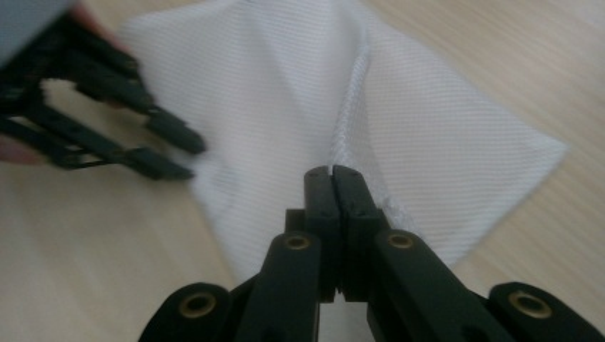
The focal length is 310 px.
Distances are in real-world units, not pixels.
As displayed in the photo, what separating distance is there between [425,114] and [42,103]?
9.83 inches

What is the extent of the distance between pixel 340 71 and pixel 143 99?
14.7cm

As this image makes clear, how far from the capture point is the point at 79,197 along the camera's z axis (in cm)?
22.1

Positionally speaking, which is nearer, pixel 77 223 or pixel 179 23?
pixel 77 223

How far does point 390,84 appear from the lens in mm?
242

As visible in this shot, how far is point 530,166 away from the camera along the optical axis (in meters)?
0.211

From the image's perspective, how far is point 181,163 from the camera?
22.6cm

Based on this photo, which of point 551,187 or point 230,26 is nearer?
point 551,187

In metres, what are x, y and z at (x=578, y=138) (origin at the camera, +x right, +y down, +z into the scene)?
(0.195, -0.022, 0.218)

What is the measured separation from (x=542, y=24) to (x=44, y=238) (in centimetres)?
41.5

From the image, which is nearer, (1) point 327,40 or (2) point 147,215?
(2) point 147,215

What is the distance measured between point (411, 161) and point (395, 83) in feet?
0.220

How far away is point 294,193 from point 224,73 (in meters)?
0.120

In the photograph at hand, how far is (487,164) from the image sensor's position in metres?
0.212

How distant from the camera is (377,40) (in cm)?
25.8

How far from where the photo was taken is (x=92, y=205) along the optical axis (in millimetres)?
218

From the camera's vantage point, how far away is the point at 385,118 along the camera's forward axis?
0.757ft

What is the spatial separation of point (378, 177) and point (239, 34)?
0.571 ft

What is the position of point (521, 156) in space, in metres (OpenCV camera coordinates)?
(0.153, -0.010, 0.214)

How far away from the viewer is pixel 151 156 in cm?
19.8

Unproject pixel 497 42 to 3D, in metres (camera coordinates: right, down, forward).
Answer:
(0.160, -0.106, 0.252)
